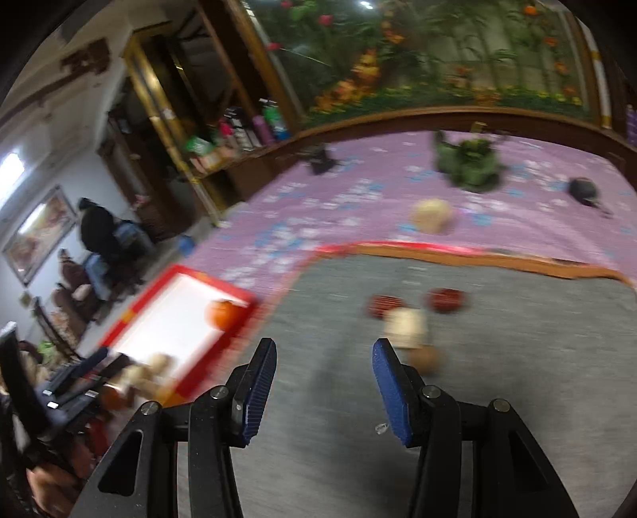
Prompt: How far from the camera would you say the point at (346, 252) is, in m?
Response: about 0.258 m

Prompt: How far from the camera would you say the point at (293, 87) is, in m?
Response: about 1.150 m

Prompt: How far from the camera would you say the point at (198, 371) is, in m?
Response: about 0.196 m

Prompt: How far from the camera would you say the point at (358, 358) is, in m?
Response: about 0.175 m

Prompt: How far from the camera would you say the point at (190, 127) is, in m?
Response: about 1.609 m

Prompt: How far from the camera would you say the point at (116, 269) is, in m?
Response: about 2.664 m

